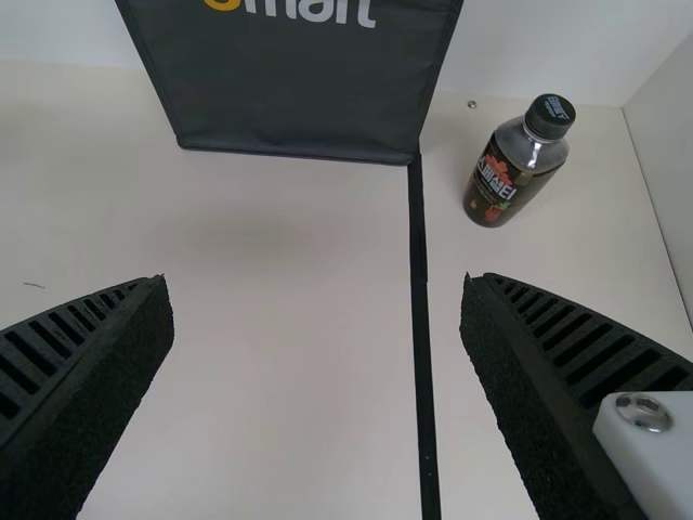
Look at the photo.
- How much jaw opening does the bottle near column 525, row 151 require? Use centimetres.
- 7.0 centimetres
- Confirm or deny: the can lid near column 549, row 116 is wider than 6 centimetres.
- nope
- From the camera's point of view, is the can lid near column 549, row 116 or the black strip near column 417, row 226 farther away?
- the black strip
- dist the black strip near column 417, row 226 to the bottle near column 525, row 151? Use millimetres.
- 149 millimetres
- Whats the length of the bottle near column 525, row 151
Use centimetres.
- 16.4 centimetres
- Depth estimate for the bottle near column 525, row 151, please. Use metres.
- 0.395 metres
